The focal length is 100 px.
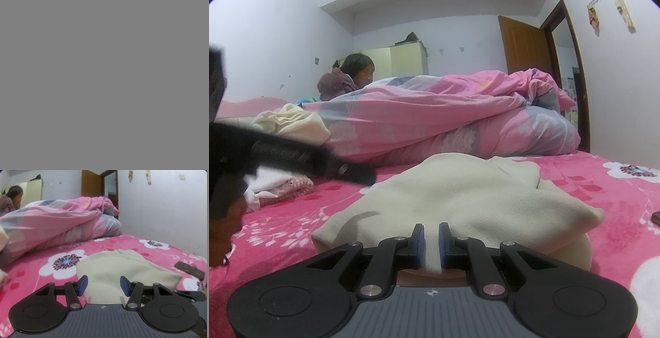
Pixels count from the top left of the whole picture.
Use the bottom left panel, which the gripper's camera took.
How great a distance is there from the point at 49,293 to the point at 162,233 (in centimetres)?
154.9

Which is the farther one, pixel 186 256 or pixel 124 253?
pixel 186 256

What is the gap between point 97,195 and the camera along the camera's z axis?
226.1 cm

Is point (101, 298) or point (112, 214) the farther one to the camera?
point (112, 214)

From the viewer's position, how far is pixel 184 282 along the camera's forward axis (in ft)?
0.760

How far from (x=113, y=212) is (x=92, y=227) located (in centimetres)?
39.6

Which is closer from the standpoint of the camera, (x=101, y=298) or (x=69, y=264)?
(x=101, y=298)

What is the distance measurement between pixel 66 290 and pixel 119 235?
32.69 inches

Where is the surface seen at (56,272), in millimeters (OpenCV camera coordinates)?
(-175, 64, 332)

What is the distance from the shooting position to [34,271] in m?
0.331

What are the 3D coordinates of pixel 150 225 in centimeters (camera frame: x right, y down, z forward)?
(76.2, -49.1, 141.1)

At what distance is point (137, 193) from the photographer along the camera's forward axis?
55.20 inches

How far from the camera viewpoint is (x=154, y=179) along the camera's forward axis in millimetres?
1015

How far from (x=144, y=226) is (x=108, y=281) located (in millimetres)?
1573

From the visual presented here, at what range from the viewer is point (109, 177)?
2252 millimetres

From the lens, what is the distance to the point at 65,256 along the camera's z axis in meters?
0.459

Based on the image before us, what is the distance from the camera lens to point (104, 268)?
0.239m

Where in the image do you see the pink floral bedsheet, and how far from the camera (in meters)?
[38, 273], 0.319 meters
